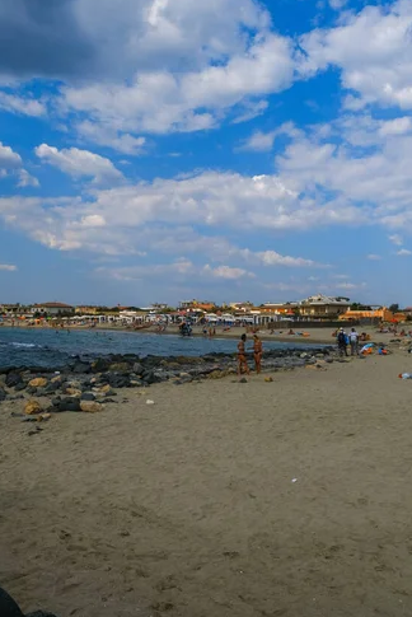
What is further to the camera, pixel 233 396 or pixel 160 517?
pixel 233 396

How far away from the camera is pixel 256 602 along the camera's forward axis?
153 inches

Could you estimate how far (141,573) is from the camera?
14.1 ft

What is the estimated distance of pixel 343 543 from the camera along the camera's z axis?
4.90 metres

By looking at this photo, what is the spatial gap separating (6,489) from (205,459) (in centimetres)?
297

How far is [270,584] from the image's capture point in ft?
13.7

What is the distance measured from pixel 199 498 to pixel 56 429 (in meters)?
4.76

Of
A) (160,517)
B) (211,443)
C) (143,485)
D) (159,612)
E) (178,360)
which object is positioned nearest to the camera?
(159,612)

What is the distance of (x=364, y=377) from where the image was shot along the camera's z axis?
18.7 metres

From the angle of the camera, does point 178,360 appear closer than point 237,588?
No

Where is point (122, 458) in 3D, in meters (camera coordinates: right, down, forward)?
(-1.36, 2.46, 7.93)

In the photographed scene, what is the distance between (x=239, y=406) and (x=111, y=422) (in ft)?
11.3

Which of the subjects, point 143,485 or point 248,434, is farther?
point 248,434

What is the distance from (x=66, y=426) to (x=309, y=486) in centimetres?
561

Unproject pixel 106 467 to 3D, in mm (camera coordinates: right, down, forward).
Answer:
(-1528, 2446, 7452)

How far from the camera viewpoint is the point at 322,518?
5.49 metres

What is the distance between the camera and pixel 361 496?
6108 mm

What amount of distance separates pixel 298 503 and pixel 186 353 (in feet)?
112

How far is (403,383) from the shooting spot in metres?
16.3

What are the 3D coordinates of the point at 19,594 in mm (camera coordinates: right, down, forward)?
(-1489, 2293, 3868)

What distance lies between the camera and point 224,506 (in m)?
5.88

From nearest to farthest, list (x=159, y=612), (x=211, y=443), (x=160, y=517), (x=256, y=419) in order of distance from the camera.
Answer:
(x=159, y=612)
(x=160, y=517)
(x=211, y=443)
(x=256, y=419)

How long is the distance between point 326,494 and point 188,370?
59.5ft
